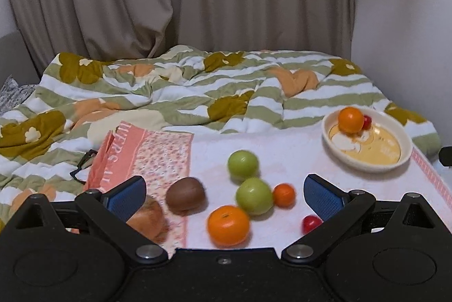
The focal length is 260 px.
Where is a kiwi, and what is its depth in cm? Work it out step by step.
Position in the image: (186, 195)
Edge pixels: (165, 201), (203, 188)
Size in the image = √((203 - 165)² + (201 - 188)²) = 40 px
Actual size ≈ 6.1 cm
Depth = focal length × actual size / size in the image = 260 × 6.1 / 40 = 39.6 cm
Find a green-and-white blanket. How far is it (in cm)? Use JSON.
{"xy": [28, 152], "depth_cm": 76.0}
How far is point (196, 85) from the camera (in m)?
1.132
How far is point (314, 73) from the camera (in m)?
1.103
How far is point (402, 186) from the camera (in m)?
0.370
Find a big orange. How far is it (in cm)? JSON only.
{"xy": [227, 225], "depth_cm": 30.9}
